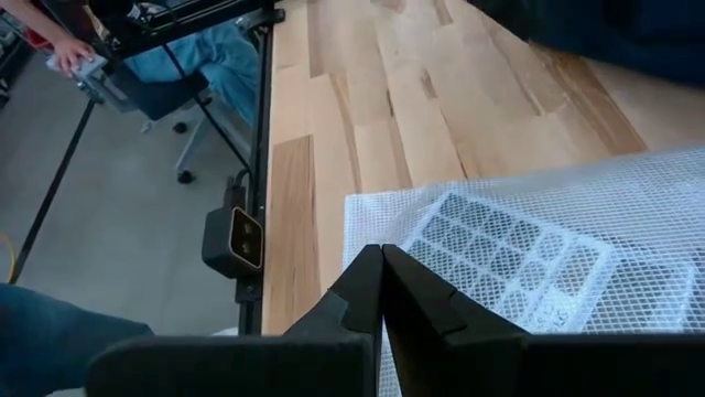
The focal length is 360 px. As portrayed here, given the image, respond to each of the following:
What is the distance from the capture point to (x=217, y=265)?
0.903 feet

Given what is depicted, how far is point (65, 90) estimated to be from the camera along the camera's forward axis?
2.742 meters

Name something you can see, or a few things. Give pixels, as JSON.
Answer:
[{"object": "calculator", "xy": [507, 259]}]

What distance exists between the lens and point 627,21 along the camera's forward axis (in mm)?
294

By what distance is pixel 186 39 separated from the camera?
112.8cm

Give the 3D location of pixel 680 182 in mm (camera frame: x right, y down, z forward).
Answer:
(230, -12, 247)

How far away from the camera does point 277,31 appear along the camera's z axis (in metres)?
0.508

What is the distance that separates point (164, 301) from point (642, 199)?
160.6cm

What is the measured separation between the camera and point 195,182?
1.779m

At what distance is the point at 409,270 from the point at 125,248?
1.945 metres

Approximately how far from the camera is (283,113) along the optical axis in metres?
0.411

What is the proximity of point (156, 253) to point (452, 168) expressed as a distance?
5.380ft

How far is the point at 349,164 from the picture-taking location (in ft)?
1.129

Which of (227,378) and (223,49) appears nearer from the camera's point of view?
(227,378)

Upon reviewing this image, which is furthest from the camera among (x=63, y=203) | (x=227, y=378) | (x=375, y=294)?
(x=63, y=203)

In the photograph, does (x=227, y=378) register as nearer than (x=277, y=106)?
Yes

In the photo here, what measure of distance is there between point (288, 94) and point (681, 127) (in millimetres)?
369

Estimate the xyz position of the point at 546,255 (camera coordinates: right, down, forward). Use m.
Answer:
(0.134, 0.038, 0.242)
